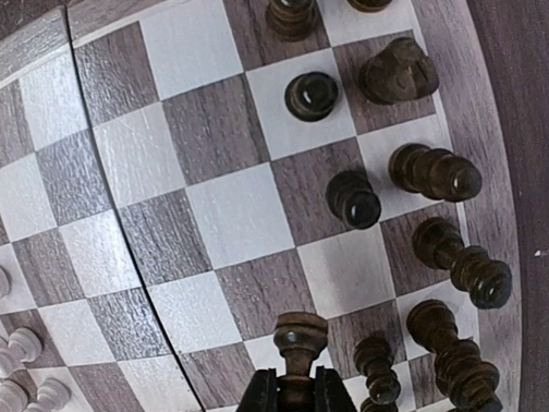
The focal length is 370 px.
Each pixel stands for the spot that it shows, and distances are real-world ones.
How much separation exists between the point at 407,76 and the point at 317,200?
0.05 m

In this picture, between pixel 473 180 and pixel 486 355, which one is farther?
pixel 486 355

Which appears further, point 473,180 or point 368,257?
point 368,257

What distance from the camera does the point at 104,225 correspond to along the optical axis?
0.415 feet

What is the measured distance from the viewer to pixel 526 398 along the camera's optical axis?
0.17 metres

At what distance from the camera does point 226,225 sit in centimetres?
12.5

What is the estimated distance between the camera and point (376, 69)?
0.09m

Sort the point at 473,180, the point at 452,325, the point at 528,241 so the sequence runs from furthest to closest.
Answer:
1. the point at 528,241
2. the point at 452,325
3. the point at 473,180

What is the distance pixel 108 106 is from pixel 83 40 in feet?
0.09

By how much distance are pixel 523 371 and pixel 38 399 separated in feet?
0.84

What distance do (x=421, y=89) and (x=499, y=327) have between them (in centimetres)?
11.3

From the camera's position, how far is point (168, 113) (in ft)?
0.39

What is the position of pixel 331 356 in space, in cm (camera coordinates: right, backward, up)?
(2.2, -13.5, -5.9)

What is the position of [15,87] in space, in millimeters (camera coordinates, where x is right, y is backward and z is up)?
(-104, -117, 45)

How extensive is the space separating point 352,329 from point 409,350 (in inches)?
1.06

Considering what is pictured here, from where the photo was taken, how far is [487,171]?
0.391 ft

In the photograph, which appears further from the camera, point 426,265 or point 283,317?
point 426,265

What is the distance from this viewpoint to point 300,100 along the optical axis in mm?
93

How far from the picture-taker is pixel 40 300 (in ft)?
0.44

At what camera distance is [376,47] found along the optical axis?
112 mm

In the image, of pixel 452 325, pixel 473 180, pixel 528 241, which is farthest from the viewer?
pixel 528 241

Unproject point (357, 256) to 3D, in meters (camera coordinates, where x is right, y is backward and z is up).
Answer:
(0.029, -0.127, -0.018)
